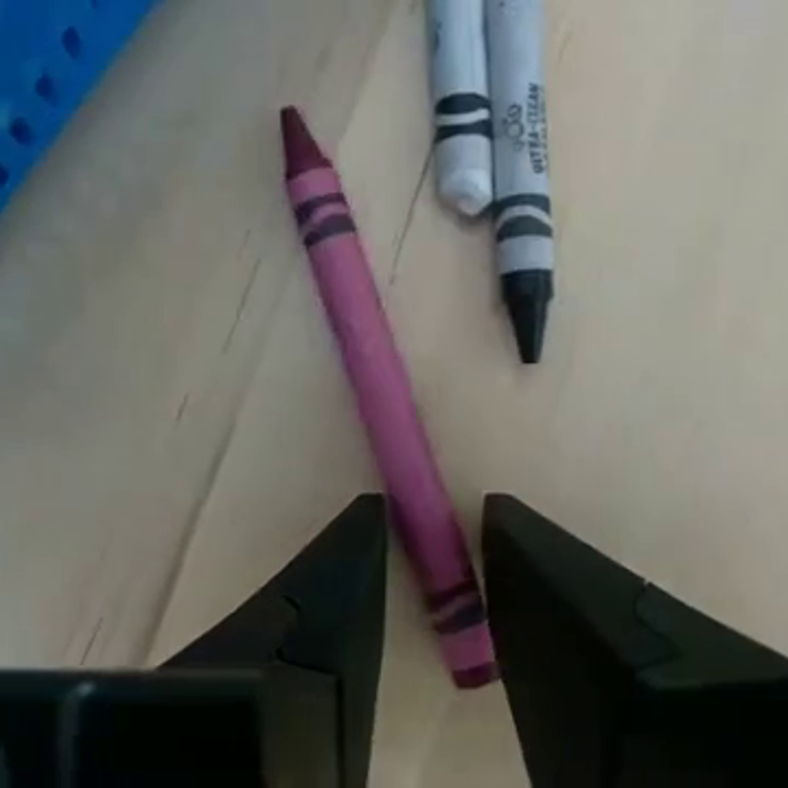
If I'm looking through this camera, how far away is the magenta crayon located at x=423, y=511, in centimeters? Roughly 10.5 centimeters from the viewpoint.
Looking at this picture, how long is the magenta crayon located at x=423, y=511, in centimeters? My estimate is 9.2 centimeters.
